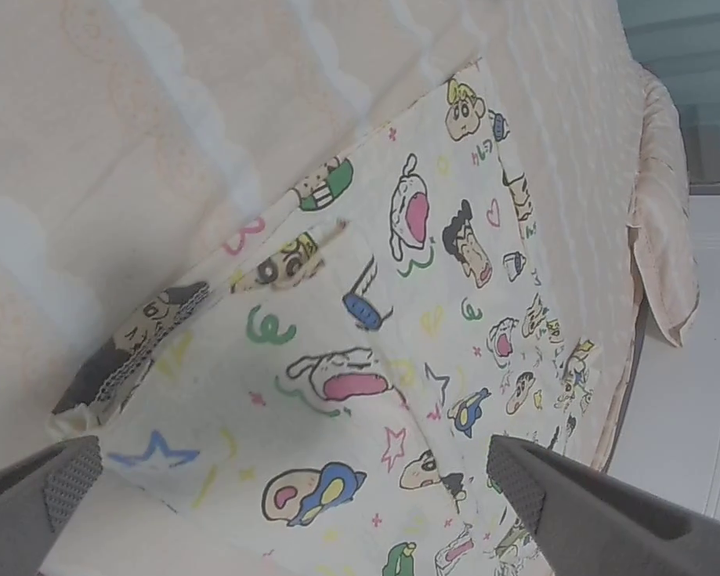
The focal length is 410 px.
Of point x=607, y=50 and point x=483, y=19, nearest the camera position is point x=483, y=19.
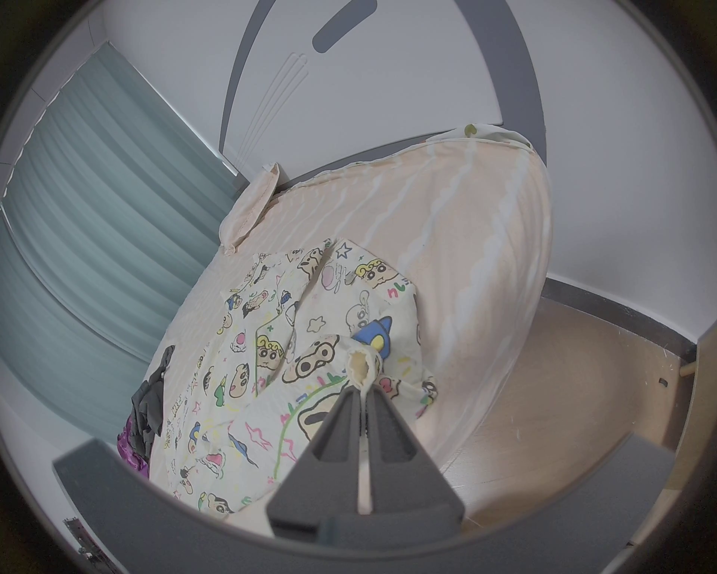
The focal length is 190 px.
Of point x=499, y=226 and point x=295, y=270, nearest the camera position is point x=499, y=226.
